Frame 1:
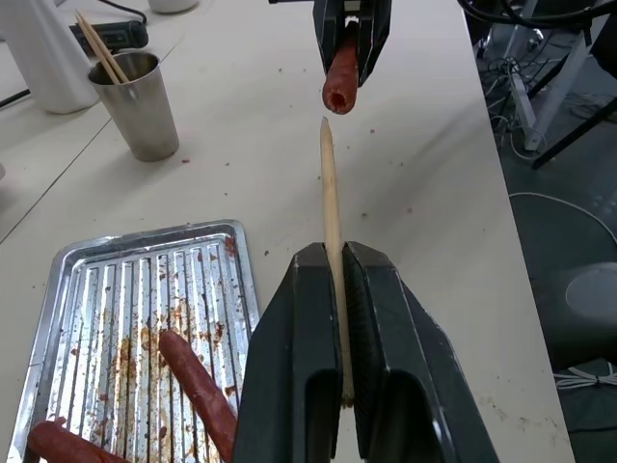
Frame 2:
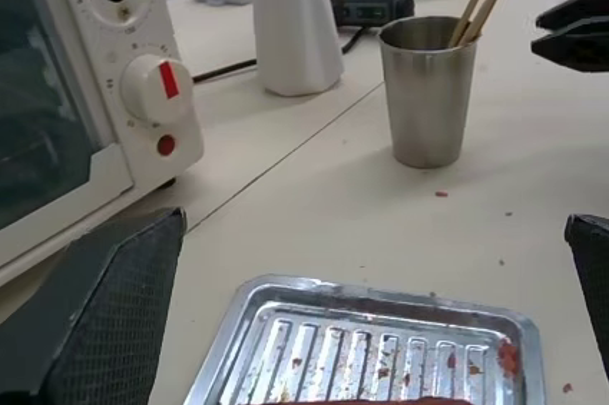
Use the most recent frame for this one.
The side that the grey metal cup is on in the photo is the right.
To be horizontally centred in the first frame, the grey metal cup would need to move right.
